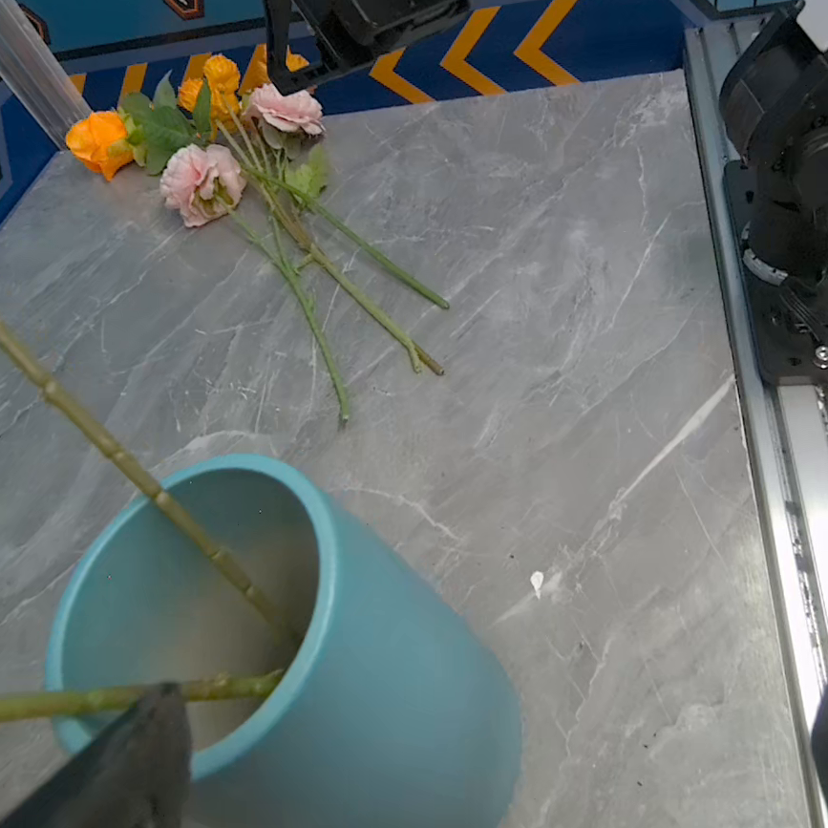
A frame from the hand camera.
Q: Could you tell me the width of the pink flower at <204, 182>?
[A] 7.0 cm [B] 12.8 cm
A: A
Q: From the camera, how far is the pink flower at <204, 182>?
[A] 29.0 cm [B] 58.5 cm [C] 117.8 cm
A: B
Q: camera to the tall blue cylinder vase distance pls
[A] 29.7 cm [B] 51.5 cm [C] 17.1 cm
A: C
